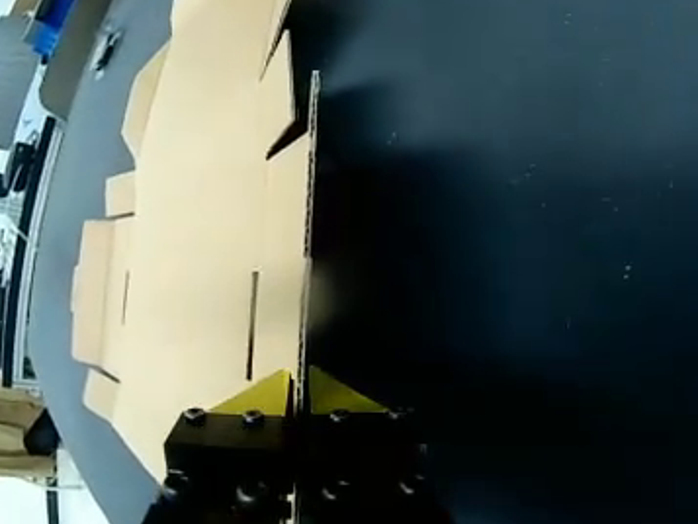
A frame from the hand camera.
Of the two, the surface at x=423, y=167 and the surface at x=198, y=249, which one is farther back?
Answer: the surface at x=198, y=249
What distance is there between the surface at x=198, y=249 and the surface at x=313, y=311? Spell it out.
Answer: seven centimetres
Quick check: how far is the surface at x=423, y=167 from the surface at x=2, y=259? Spell it out.
Answer: one hundred seventy-two centimetres
Tell me the distance from the camera to the surface at x=2, y=259. Spell it out.
Answer: one hundred nineteen centimetres
Depth to the surface at x=106, y=407, please. Spell it out.
Answer: twenty-nine centimetres
